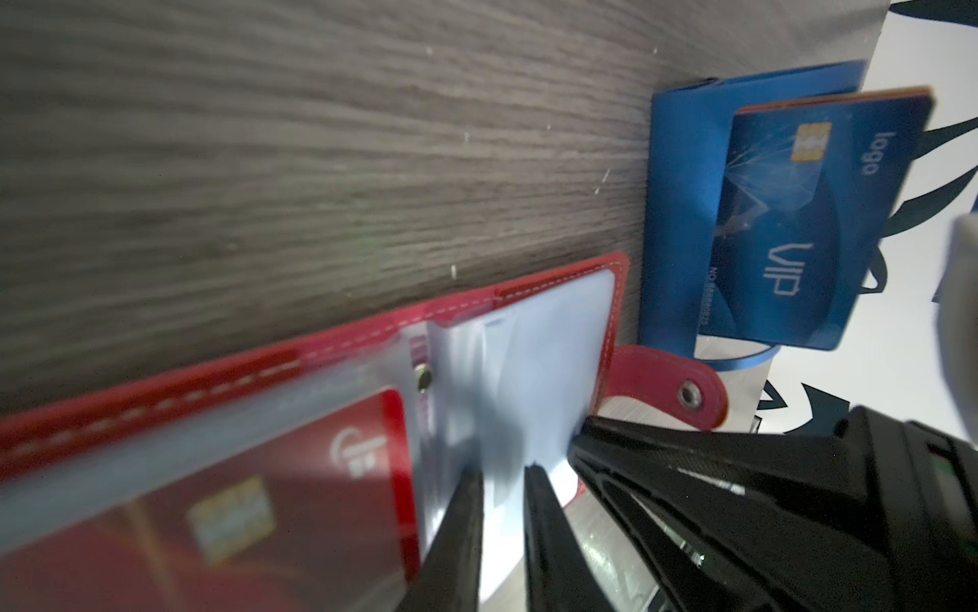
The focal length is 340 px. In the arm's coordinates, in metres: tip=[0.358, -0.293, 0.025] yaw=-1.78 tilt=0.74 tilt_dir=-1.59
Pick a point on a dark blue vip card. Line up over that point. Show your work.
Dark blue vip card: at (793, 228)
Where the gripper would land: (490, 491)
Offset right in the image ~ 0.115 m
Offset up in the image ~ 0.059 m
Image right, in the arm's axes = (cos(yaw), sin(yaw)) = (cos(-1.78), sin(-1.78)) = (-0.208, -0.978)
Image up, in the arm's axes = (-sin(yaw), cos(yaw)) = (0.978, -0.208)
Move = offset right * image right + offset up * image up = 0.115 * (-0.208, -0.978) + 0.059 * (0.978, -0.208) = (0.034, -0.125) m
New position = tip + move = (0.358, -0.293) + (0.034, -0.125) = (0.392, -0.418) m
Distance to move = sqrt(0.034**2 + (-0.125)**2) = 0.130 m
Lined up before moving (within 0.02 m)? 0.130 >= 0.02, so no
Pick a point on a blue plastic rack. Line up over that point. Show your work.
Blue plastic rack: at (679, 211)
Where the gripper would land: (490, 491)
Offset right in the image ~ 0.089 m
Offset up in the image ~ 0.064 m
Image right, in the arm's axes = (cos(yaw), sin(yaw)) = (cos(-1.78), sin(-1.78)) = (-0.208, -0.978)
Image up, in the arm's axes = (-sin(yaw), cos(yaw)) = (0.978, -0.208)
Move = offset right * image right + offset up * image up = 0.089 * (-0.208, -0.978) + 0.064 * (0.978, -0.208) = (0.044, -0.100) m
New position = tip + move = (0.358, -0.293) + (0.044, -0.100) = (0.402, -0.393) m
Distance to move = sqrt(0.044**2 + (-0.100)**2) = 0.109 m
Lined up before moving (within 0.02 m)? 0.109 >= 0.02, so no
